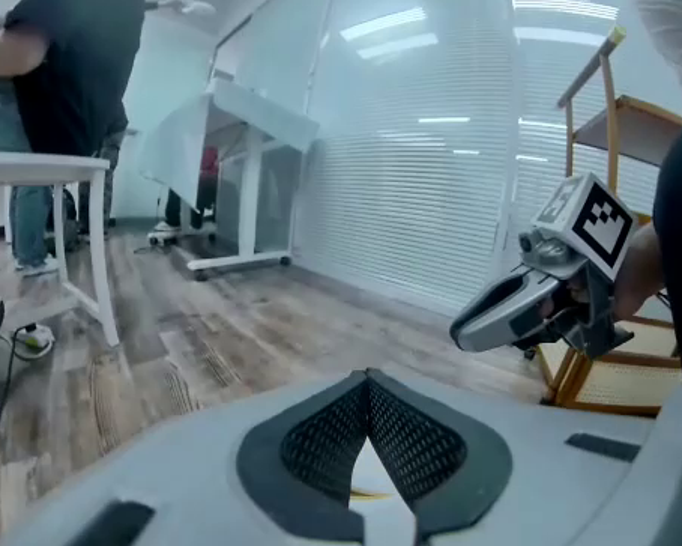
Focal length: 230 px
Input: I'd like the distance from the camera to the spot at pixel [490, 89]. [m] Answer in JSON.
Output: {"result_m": 0.599}
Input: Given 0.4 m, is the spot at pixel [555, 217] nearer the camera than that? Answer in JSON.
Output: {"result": true}
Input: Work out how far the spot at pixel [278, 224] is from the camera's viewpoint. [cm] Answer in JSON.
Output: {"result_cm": 135.7}
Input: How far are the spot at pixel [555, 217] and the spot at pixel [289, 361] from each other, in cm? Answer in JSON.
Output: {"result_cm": 54.1}
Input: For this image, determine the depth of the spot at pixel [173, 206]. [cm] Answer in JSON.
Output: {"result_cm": 188.7}
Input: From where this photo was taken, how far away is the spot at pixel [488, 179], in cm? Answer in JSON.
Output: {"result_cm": 69.4}
